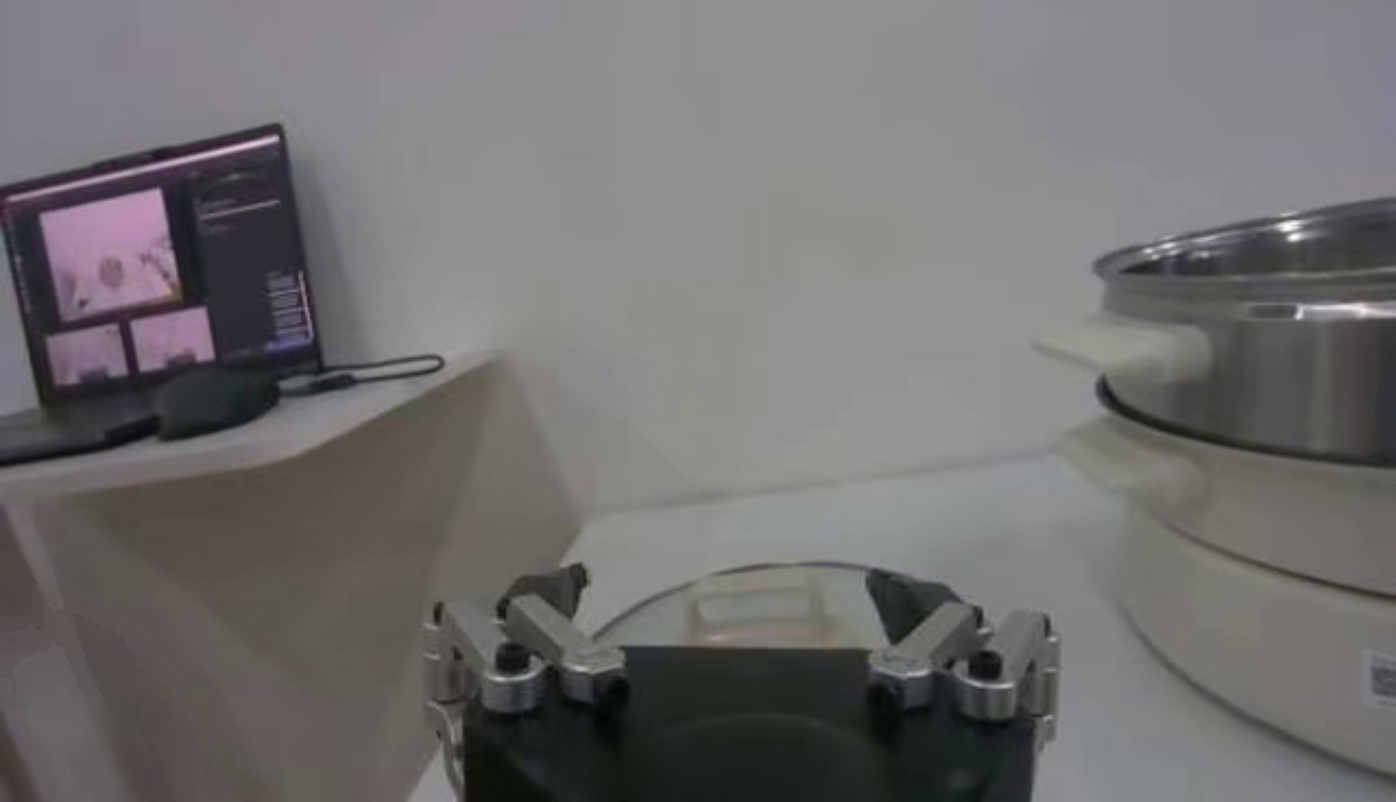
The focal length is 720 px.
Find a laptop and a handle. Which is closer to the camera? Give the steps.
Laptop: at (153, 238), depth ≈ 76.8 cm
Handle: at (1141, 351), depth ≈ 30.6 cm
Depths: 30.6 < 76.8
Closer: handle
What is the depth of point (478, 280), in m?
0.768
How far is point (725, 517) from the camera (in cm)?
72.4
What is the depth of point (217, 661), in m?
0.949
